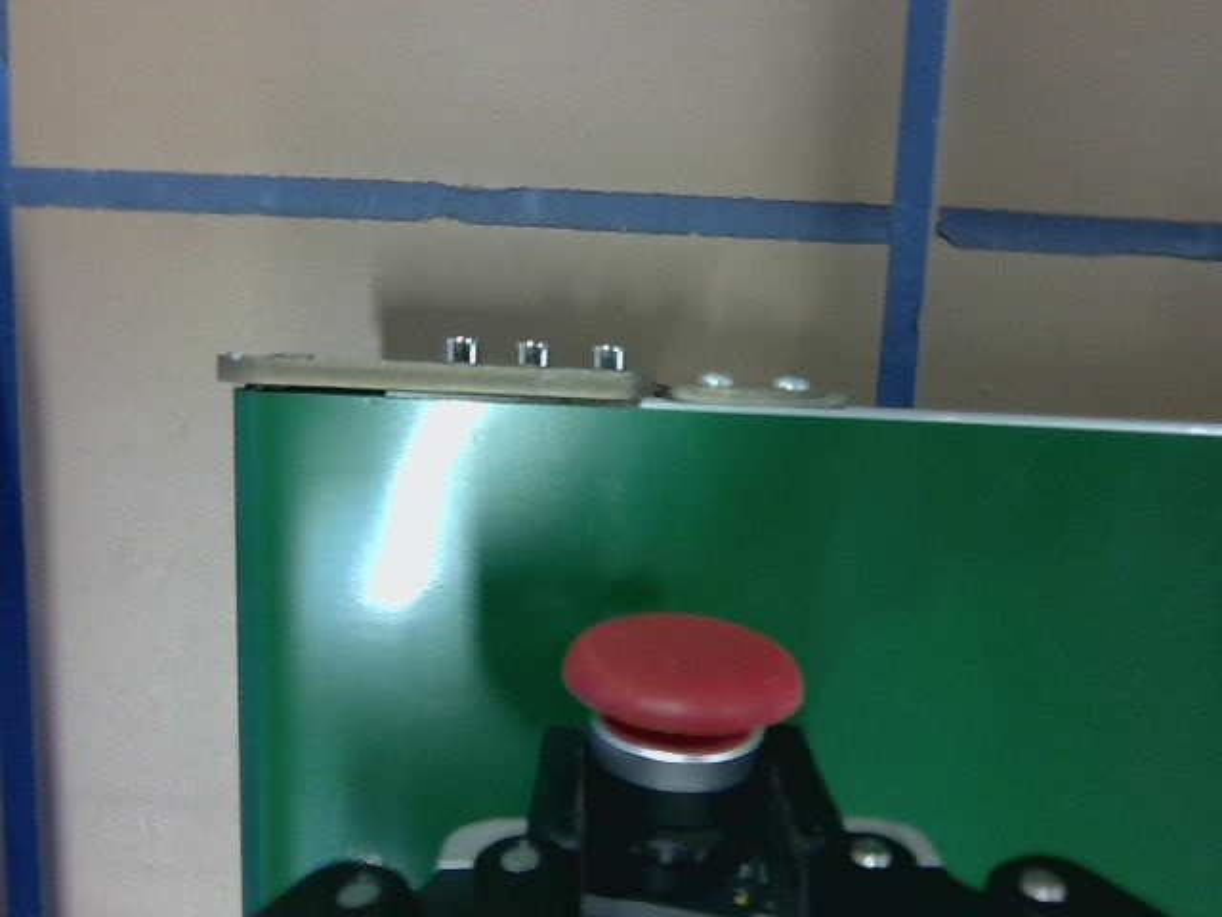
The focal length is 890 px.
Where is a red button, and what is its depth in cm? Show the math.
Location: (694, 679)
Opposite edges: (566, 680), (800, 680)
Span in the image = 800 − 566 = 234 px
True span ≈ 4.0 cm
Distance from the camera = focal length × true span / span in the image = 890 × 4.0 / 234 = 15.2 cm
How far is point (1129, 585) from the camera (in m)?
0.17
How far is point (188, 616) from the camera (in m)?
0.25
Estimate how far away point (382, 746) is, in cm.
17.8
